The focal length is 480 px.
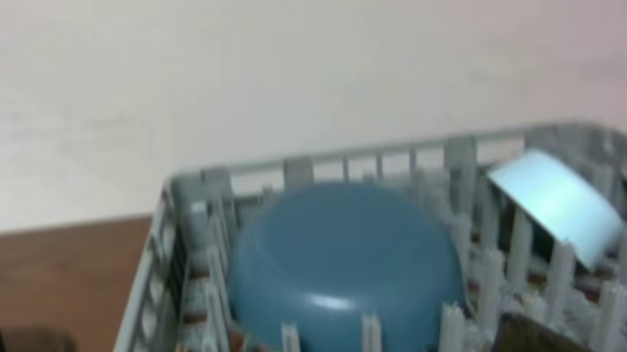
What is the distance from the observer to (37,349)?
411mm

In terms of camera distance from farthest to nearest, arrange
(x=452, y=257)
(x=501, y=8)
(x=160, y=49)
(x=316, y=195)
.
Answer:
(x=501, y=8) > (x=160, y=49) > (x=316, y=195) > (x=452, y=257)

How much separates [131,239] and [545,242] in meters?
0.46

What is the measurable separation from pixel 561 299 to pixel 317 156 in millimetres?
267

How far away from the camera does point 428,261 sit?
1.196 feet

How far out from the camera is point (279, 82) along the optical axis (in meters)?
0.59

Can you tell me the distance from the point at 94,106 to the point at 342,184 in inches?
13.33

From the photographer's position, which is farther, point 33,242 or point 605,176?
point 33,242

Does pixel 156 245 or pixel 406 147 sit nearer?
pixel 156 245

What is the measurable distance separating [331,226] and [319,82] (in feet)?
0.85

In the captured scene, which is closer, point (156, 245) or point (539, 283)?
point (156, 245)

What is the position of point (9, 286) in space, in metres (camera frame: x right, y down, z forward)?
(-0.351, 0.128, 0.506)

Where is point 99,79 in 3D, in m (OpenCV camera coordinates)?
(-0.264, -0.119, 0.559)

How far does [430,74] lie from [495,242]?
0.755 feet

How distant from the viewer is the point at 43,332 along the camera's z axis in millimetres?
428

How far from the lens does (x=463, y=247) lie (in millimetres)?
422

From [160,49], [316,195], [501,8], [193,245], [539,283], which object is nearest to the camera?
[316,195]

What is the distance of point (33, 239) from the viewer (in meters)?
0.60

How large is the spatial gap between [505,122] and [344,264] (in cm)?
40.0

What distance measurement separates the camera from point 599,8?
2.023 feet

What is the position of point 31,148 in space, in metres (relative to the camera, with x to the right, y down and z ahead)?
(-0.368, -0.036, 0.579)

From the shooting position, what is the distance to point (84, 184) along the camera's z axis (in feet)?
2.00

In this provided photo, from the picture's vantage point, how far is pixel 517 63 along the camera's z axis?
63.0cm
